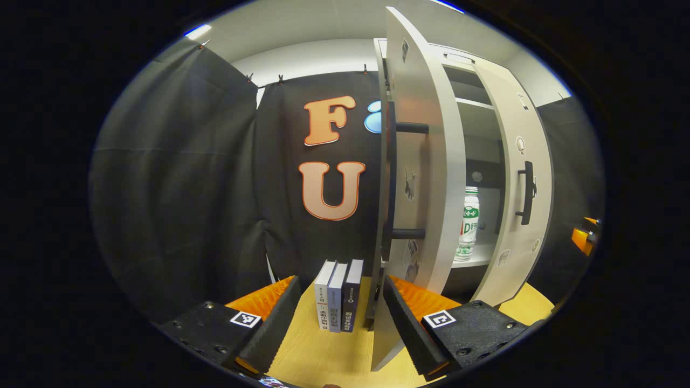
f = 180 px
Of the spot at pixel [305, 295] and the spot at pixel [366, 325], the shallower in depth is the spot at pixel [366, 325].
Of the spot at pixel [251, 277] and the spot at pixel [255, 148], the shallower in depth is the spot at pixel [251, 277].
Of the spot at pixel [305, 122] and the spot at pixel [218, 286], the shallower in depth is the spot at pixel [218, 286].
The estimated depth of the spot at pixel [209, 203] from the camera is 54.4 cm.
